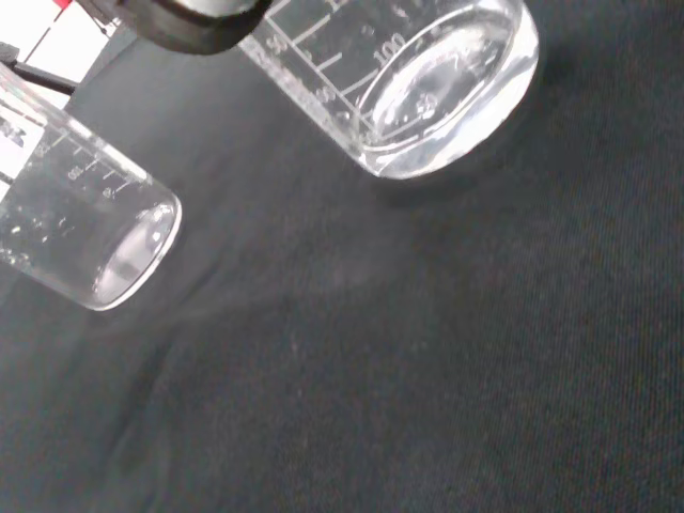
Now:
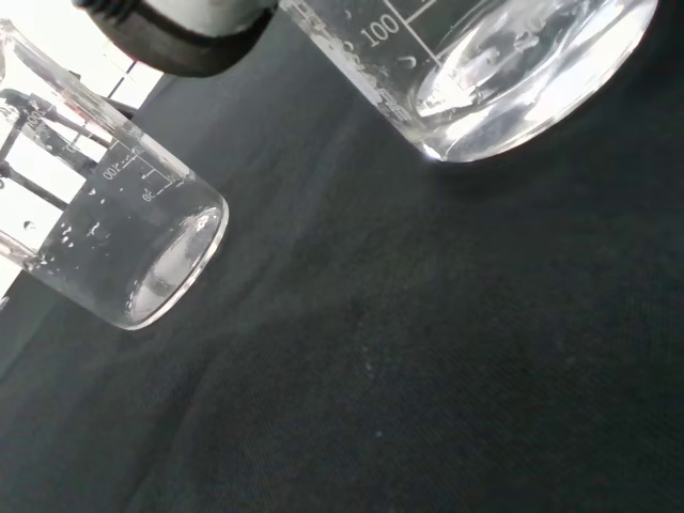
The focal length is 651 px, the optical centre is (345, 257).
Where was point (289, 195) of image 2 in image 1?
[234, 201]
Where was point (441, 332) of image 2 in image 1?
[343, 324]
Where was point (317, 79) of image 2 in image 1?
[257, 92]
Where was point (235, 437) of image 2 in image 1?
[197, 397]
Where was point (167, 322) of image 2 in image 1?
[132, 305]
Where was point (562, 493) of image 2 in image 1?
[402, 426]
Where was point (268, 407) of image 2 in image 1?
[222, 375]
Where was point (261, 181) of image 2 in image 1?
[210, 184]
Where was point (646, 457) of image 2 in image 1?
[445, 405]
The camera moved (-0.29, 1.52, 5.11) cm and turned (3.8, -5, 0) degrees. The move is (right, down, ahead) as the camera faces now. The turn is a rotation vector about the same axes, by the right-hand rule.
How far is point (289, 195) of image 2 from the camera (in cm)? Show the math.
Same point in image 1: (234, 201)
Lens distortion: small
With the camera's turn undone = (234, 201) rotated by (-3.8, 5, 0) degrees = (292, 245)
Shift in y = 245 - 195 = 50 px
Pixels from centre = 245 - 257 = -12 px
Depth = (focal length * move down - pixels from centre * move ahead) / shift = (651 * 1.52 - (-12) * 5.11) / 50 = (989.52 - (-61.32)) / 50 = 1050.84 / 50 = 21.0 cm
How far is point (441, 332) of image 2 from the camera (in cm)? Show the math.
Same point in image 1: (343, 324)
Lens distortion: small
With the camera's turn undone = (343, 324) rotated by (-3.8, 5, 0) degrees = (400, 368)
Shift in x = 400 - 441 = -41 px
Pixels from centre = 400 - 345 = 55 px
Depth = (focal length * move right - pixels from centre * move ahead) / shift = (651 * (-0.29) - 55 * 5.11) / (-41) = (-188.79 - 281.05) / (-41) = -469.84 / (-41) = 11.5 cm
